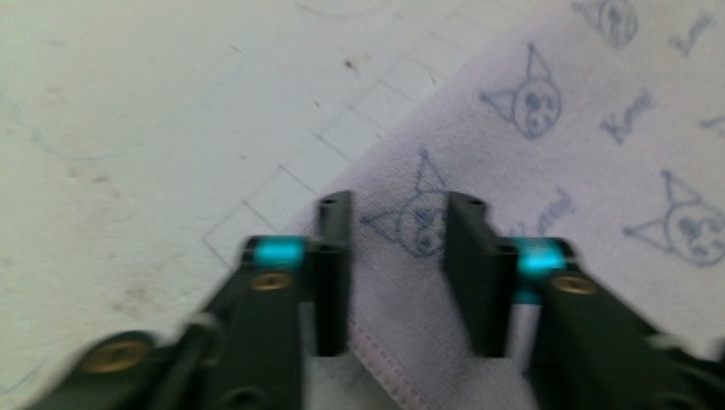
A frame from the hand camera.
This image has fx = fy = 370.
(1) what depth is the cloth at (599, 154) at
Solution: approx. 120mm
(2) what depth is the point at (171, 113) at
Solution: approx. 161mm
(3) what depth is the point at (438, 142) at
Solution: approx. 124mm
(4) what depth is the point at (700, 152) at
Solution: approx. 116mm
(5) what depth is the point at (21, 226) at
Solution: approx. 139mm
